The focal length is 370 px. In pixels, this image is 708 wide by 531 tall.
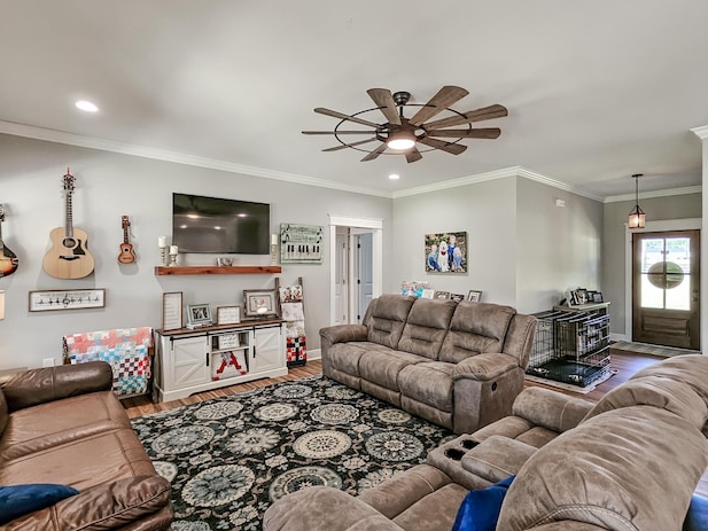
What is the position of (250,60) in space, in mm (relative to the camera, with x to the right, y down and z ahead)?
(-644, -1281, 2301)

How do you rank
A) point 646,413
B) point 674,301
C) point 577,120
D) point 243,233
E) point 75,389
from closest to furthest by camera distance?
point 646,413
point 75,389
point 577,120
point 243,233
point 674,301

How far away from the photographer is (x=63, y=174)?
3.63m

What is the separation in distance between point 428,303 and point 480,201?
1982 millimetres

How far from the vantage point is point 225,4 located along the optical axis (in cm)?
180

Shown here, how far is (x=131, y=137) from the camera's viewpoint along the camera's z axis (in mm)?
3695

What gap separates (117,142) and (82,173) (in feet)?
1.54

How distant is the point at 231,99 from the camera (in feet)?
9.32

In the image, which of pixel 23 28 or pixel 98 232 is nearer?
pixel 23 28

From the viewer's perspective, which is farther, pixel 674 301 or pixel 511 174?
pixel 674 301

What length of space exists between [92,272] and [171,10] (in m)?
2.92

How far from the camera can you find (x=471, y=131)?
2711mm

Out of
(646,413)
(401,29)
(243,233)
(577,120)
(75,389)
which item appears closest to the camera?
(646,413)

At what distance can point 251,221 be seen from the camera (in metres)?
4.88

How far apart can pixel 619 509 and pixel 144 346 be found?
4.12 m

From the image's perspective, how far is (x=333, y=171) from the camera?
5055 mm

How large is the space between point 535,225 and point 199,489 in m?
4.92

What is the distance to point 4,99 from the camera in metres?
2.85

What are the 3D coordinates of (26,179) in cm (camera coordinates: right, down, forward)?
(-307, -81, 346)

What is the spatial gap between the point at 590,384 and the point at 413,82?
13.3ft

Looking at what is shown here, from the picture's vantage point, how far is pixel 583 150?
13.6 ft

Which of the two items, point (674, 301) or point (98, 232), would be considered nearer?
point (98, 232)

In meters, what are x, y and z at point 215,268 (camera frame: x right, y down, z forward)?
(-1.66, 0.04, 4.44)
